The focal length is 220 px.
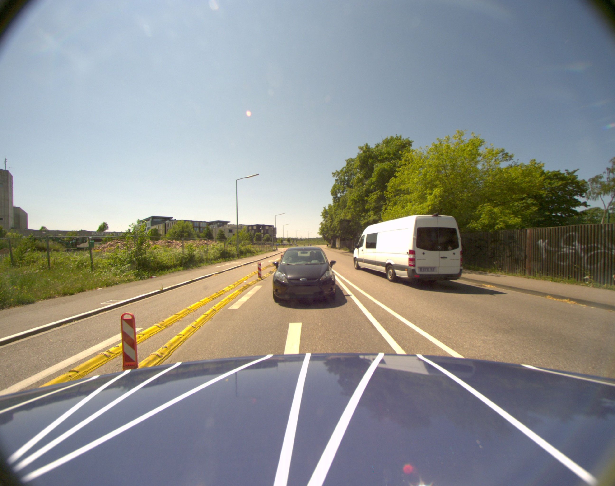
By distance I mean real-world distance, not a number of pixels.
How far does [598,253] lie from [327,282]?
30.1ft

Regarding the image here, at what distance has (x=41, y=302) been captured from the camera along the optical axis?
6043 millimetres

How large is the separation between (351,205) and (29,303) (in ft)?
73.0

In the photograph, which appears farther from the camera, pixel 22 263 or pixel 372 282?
pixel 22 263

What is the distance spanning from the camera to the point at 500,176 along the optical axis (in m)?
11.3

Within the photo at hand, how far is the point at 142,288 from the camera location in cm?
823

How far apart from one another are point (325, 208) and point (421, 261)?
57347 millimetres

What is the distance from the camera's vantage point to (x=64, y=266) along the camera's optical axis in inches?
481

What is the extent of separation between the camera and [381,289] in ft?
25.6

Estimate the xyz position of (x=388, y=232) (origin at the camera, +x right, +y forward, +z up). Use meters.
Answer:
(3.38, 9.14, 0.54)

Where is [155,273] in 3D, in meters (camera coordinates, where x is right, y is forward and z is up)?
(-7.95, 11.18, -1.43)

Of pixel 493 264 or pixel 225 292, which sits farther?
pixel 493 264

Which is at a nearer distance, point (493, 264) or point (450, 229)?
point (450, 229)

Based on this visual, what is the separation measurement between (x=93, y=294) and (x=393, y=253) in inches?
425

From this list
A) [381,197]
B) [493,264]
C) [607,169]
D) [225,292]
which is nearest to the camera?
[225,292]

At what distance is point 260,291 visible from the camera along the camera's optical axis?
7.83 metres

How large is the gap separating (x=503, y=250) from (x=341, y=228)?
2199 cm

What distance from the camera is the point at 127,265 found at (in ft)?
32.4

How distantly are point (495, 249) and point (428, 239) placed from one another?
692cm

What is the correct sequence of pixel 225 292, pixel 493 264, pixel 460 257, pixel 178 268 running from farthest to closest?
pixel 178 268
pixel 493 264
pixel 225 292
pixel 460 257

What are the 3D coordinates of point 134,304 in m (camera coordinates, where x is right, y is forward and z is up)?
(-5.02, 6.23, -1.70)

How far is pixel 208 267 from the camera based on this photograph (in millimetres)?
15279

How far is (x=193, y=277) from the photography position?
1101 cm
